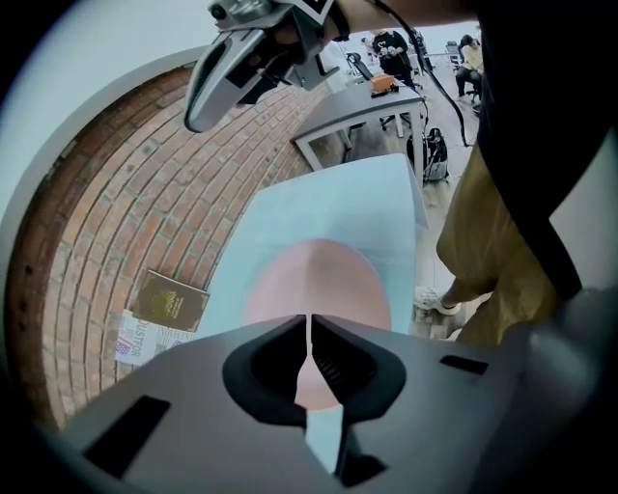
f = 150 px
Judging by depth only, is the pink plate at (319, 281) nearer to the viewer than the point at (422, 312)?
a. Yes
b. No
a
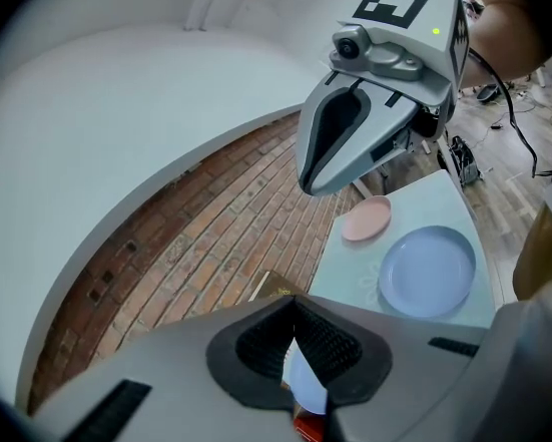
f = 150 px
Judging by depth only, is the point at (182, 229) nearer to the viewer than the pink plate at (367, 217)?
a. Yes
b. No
a
